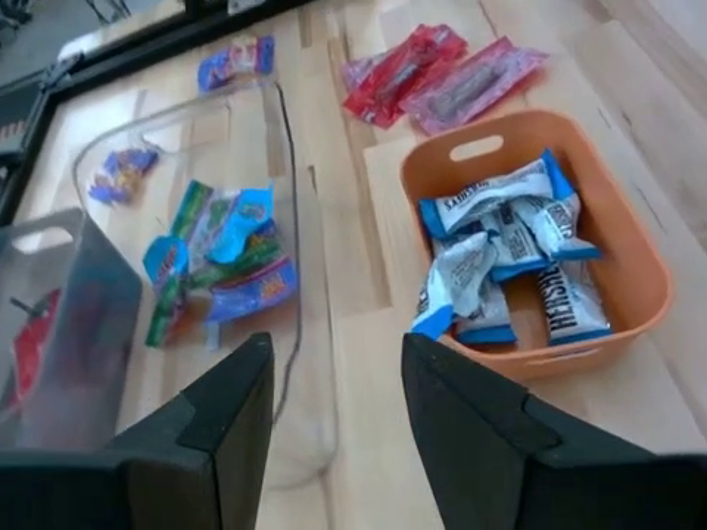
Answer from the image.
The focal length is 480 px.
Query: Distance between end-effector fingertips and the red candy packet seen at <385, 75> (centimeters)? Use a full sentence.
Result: From the end effector fingertips to the red candy packet seen at <385, 75> it is 38.1cm.
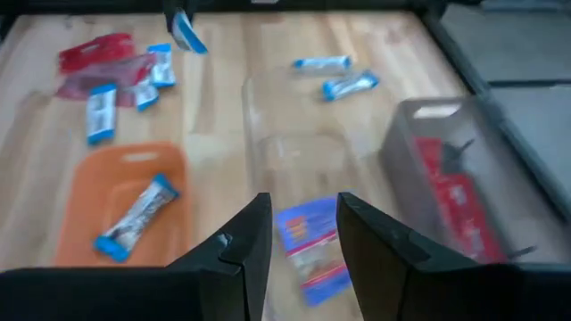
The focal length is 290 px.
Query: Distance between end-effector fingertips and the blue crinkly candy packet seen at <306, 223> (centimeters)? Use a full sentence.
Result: From the end effector fingertips to the blue crinkly candy packet seen at <306, 223> it is 20.7cm.
